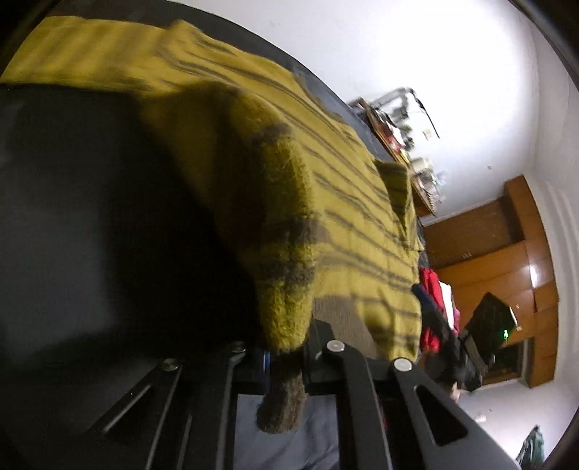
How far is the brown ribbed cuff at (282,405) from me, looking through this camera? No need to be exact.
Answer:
96 mm
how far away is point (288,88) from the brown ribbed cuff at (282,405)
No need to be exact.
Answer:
352 mm
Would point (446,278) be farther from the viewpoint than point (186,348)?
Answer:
Yes
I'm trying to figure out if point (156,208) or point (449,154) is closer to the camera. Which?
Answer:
Point (156,208)
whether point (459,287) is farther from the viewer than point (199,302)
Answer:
Yes
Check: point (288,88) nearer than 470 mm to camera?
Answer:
Yes
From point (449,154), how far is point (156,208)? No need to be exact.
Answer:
3051 mm
